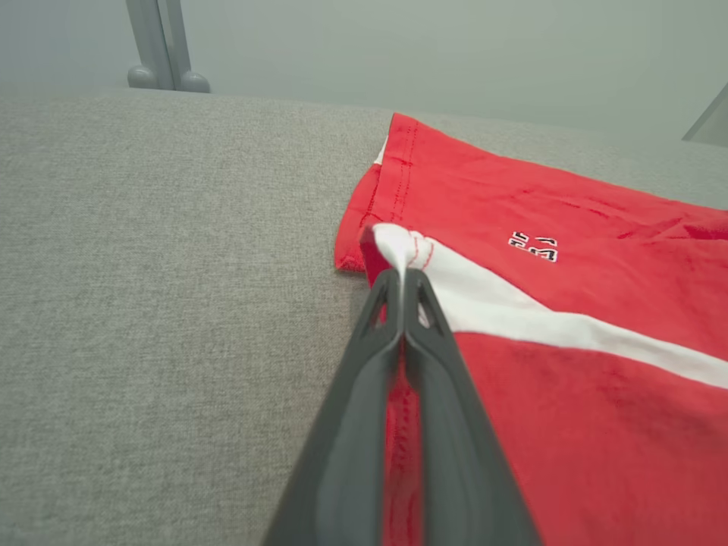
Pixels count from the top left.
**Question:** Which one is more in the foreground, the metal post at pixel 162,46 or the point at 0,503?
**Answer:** the point at 0,503

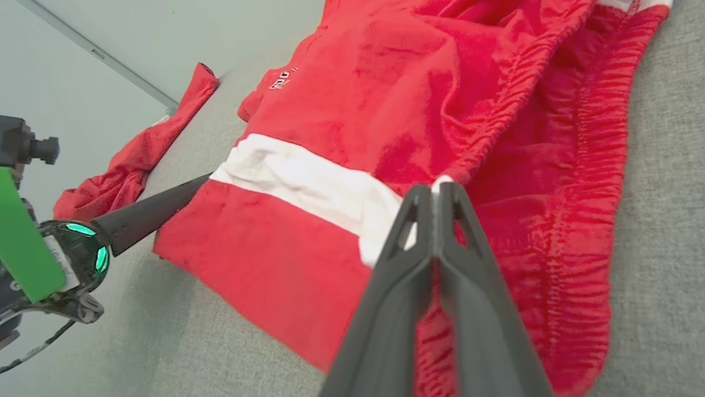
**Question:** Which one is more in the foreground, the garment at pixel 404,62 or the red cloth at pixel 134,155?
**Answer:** the garment

